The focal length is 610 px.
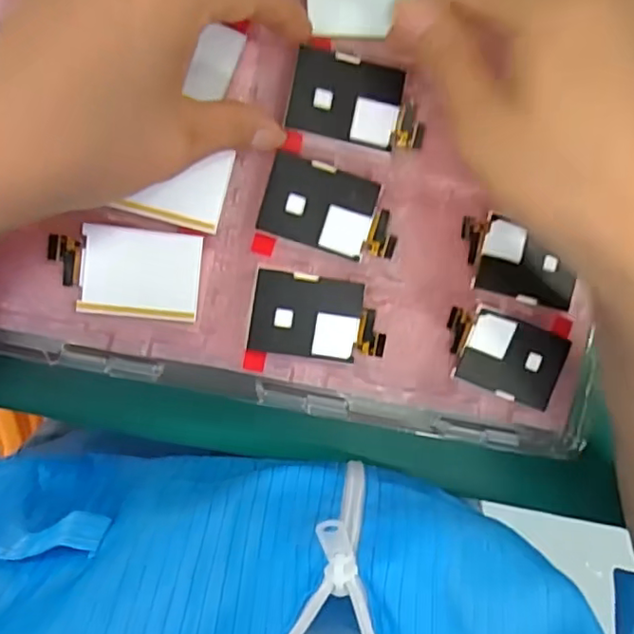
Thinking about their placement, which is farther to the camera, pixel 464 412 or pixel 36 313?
pixel 464 412

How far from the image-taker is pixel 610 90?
178 mm

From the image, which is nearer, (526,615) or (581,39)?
(581,39)

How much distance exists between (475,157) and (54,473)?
21.2 centimetres

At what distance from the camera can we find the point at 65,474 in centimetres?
26.6

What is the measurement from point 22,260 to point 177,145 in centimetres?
8.6

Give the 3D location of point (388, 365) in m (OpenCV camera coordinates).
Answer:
(0.031, 0.021, 0.262)

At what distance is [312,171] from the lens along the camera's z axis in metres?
0.250

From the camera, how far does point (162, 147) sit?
19.5 centimetres

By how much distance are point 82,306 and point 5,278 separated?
3.1cm

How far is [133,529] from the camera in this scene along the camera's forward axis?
0.761ft

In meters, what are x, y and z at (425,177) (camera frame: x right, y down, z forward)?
(0.046, -0.060, 0.257)

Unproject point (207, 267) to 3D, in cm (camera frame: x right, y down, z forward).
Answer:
(-4.6, -2.1, 25.2)

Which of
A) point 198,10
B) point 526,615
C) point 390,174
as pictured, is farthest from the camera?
point 390,174

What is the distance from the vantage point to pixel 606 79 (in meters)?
0.178

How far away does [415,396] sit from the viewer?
0.874ft

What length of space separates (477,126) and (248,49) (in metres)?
0.107

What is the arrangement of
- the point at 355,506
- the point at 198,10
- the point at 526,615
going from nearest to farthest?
the point at 198,10 < the point at 526,615 < the point at 355,506

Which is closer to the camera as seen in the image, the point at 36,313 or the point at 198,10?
the point at 198,10

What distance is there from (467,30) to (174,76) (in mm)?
98

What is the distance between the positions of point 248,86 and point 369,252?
0.279 ft

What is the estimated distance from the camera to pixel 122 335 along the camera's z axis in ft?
0.805

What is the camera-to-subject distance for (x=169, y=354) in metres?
0.253
